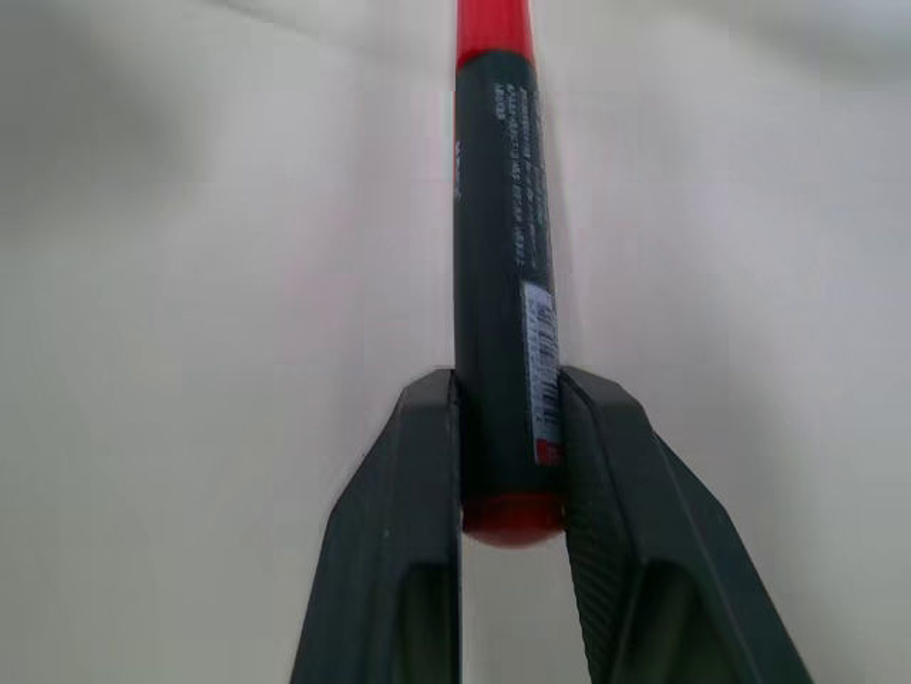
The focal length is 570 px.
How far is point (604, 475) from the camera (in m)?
0.07
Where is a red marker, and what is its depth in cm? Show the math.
Location: (501, 242)
Opposite edges: (455, 275), (552, 270)
Size in pixels = sqrt((552 - 455)**2 + (275 - 270)**2) = 97 px
Actual size ~ 1.6 cm
Depth = focal length * actual size / size in pixels = 570 * 1.6 / 97 = 9.4 cm
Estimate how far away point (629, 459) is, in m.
0.07
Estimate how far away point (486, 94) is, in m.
0.10
